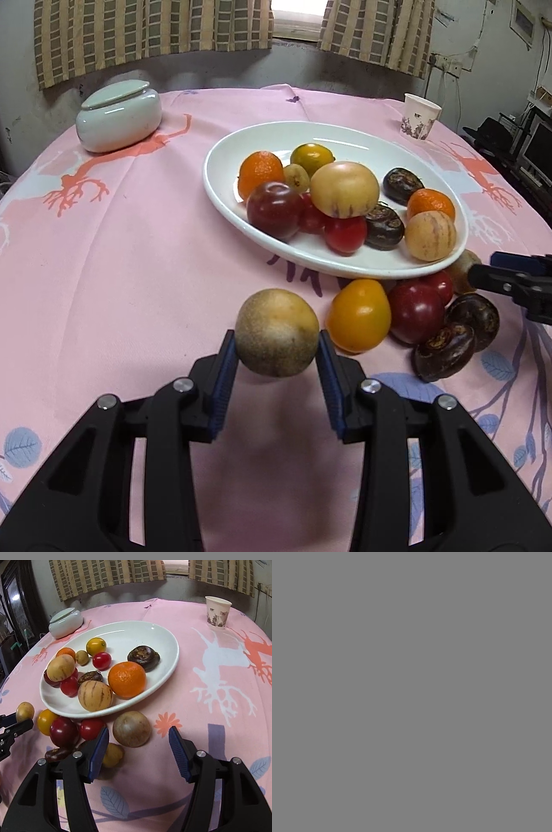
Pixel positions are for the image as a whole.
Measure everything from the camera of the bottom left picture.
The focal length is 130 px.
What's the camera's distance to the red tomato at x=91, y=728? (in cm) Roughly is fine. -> 13 cm
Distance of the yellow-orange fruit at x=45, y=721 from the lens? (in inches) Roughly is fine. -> 6 in
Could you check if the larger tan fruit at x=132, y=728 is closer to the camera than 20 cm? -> Yes
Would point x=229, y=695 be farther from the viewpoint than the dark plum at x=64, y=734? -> Yes
